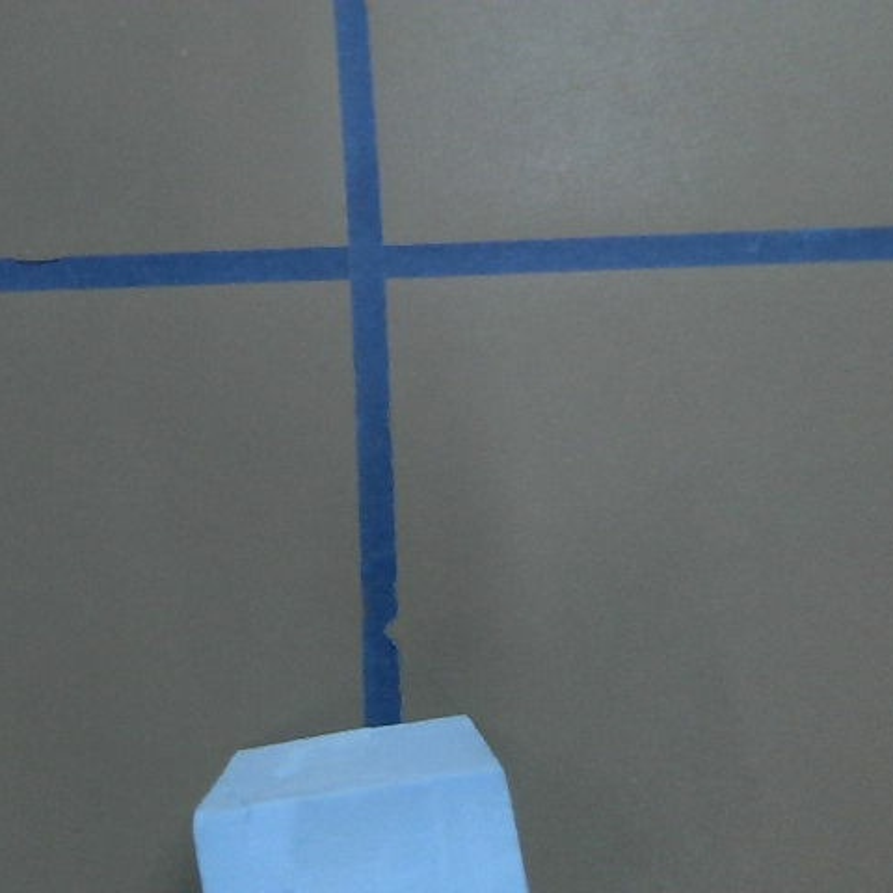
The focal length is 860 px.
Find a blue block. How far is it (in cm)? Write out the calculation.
Position in the image: (391, 808)
Edges: (201, 804), (510, 804)
Apparent size = 510 - 201 = 309 px
Physical size: about 6.0 cm
Distance = focal length * physical size / apparent size = 860 * 6.0 / 309 = 16.7 cm
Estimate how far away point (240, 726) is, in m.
0.226
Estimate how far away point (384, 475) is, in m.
0.234
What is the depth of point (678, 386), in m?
0.234
